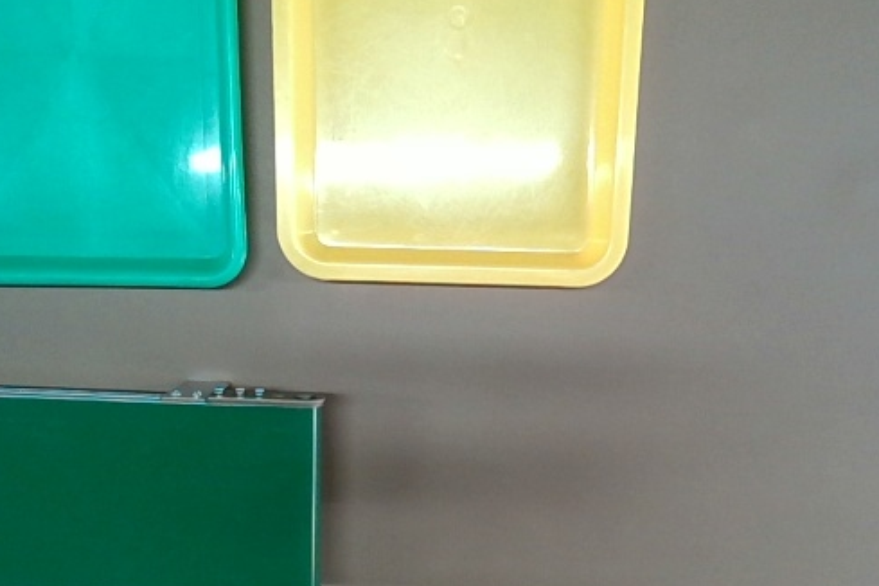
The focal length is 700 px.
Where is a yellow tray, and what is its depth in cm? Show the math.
Position in the image: (457, 81)
Edges: (275, 116), (635, 116)
Apparent size = 635 − 275 = 360 px
Physical size ≈ 26.4 cm
Distance from the camera = focal length × physical size / apparent size = 700 × 26.4 / 360 = 51.3 cm
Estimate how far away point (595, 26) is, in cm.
52.1
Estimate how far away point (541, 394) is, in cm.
57.1
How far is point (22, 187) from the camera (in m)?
0.528
